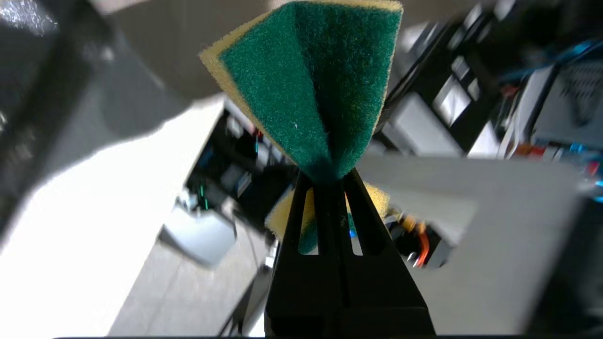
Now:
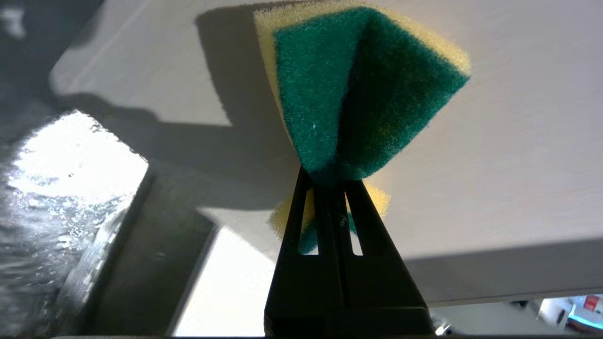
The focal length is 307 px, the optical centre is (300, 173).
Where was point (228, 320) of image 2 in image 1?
[124, 159]
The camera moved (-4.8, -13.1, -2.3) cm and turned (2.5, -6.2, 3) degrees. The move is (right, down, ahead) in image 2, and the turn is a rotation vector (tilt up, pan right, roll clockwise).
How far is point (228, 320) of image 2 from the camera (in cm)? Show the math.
In image 1: (124, 159)
Lens distortion: small
Corrected for the turn = (124, 159) rotated by (-2.5, 6.2, -3) degrees = (166, 181)
Shift in y = 181 - 320 = -139 px
Pixels from centre = 181 - 173 = 8 px
Depth = (focal length * move down - pixels from centre * move ahead) / shift = (307 * (-13.1) - 8 * (-2.3)) / (-139) = (-4021.7 - (-18.4)) / (-139) = -4003.3 / (-139) = 28.8 cm
